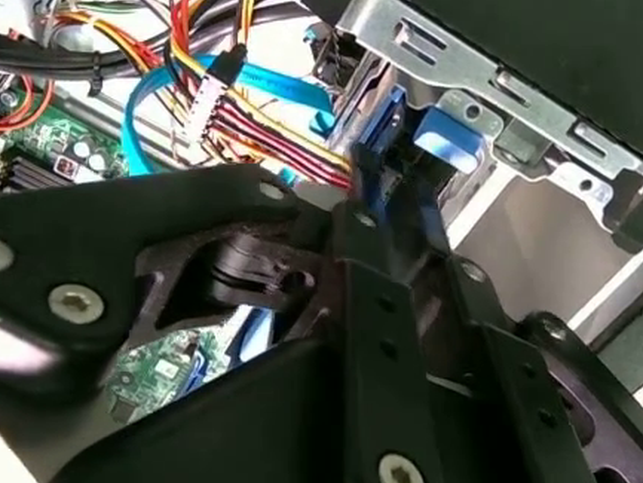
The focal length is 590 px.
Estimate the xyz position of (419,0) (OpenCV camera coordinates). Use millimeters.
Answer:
(20, -48, 116)

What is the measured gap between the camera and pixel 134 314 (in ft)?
0.239

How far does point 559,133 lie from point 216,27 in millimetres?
148

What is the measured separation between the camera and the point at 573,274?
0.650 ft

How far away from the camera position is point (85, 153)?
30.9 centimetres

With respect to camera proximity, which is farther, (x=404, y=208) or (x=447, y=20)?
(x=404, y=208)

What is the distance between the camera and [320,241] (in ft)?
0.378

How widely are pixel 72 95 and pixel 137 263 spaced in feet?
0.869

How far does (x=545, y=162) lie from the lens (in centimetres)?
14.9

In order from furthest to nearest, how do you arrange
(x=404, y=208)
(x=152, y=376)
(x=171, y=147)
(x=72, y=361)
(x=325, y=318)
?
(x=152, y=376)
(x=171, y=147)
(x=404, y=208)
(x=325, y=318)
(x=72, y=361)

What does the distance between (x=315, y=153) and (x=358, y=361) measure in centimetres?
8.6

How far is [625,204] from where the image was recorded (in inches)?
5.56

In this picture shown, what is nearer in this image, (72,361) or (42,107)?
(72,361)

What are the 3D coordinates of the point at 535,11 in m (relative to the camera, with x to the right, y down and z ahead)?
(0.043, -0.046, 0.115)

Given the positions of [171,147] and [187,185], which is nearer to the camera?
[187,185]

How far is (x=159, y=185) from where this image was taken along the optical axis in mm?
97

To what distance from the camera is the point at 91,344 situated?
67 mm

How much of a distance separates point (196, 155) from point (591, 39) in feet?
0.756

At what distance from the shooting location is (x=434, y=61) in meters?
0.126

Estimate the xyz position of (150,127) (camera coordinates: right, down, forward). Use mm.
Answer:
(-90, -61, 315)

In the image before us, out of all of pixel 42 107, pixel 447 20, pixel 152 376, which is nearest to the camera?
pixel 447 20

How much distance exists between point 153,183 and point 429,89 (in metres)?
0.078
